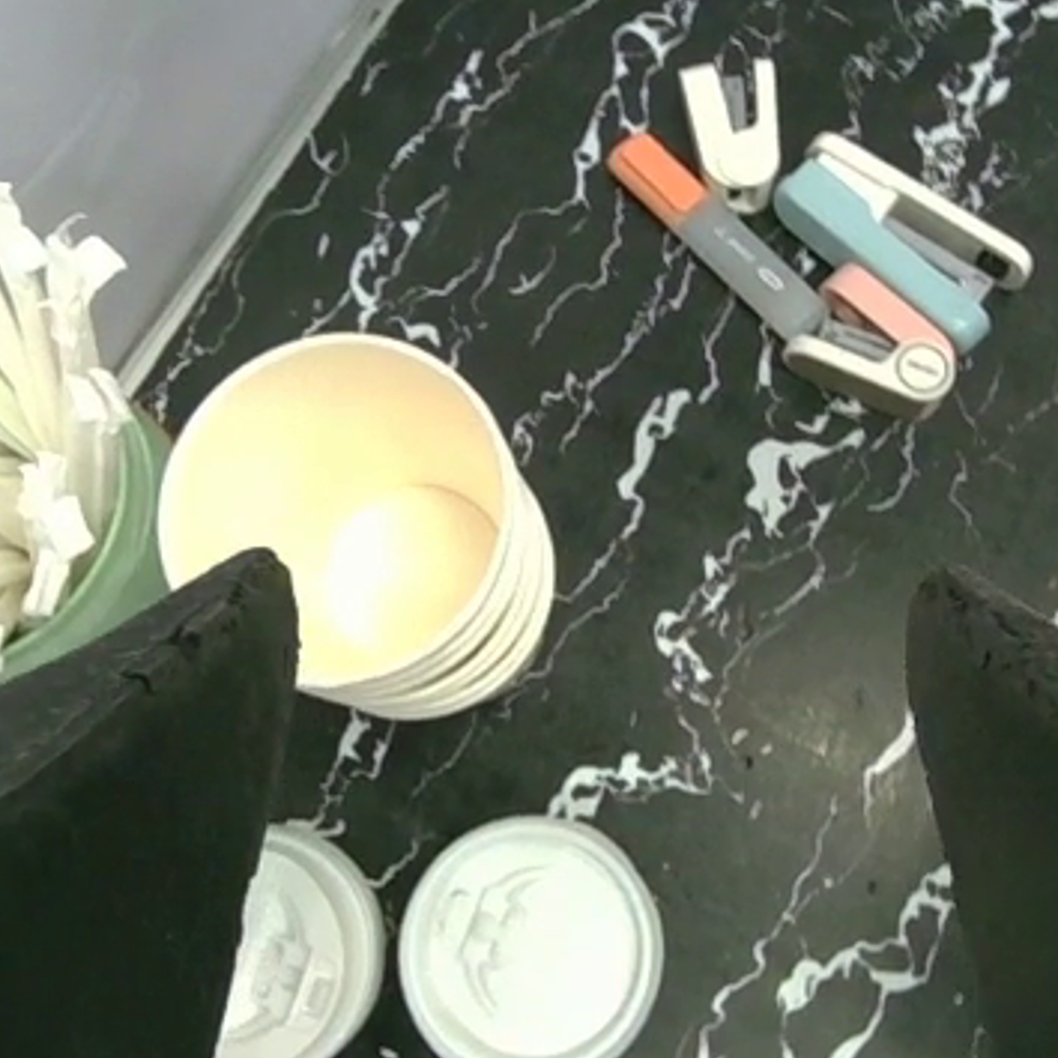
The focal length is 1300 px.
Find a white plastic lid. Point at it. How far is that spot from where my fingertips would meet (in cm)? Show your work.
Where the fingertips would meet: pixel (595, 588), depth ≈ 14.9 cm
White plastic lid: pixel (530, 927), depth ≈ 46.2 cm
Forward = object depth - fingertip depth = 46.2 - 14.9 = 31.3 cm
Right of the fingertips ≈ -2.8 cm
Down from the fingertips ≈ 15.9 cm
Straight-line distance = sqrt(forward^2 + right^2 + down^2) = sqrt(31.3^2 + (-2.8)^2 + 15.9^2) = 35.2 cm
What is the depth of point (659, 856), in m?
0.49
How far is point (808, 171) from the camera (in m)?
0.54
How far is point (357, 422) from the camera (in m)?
0.37
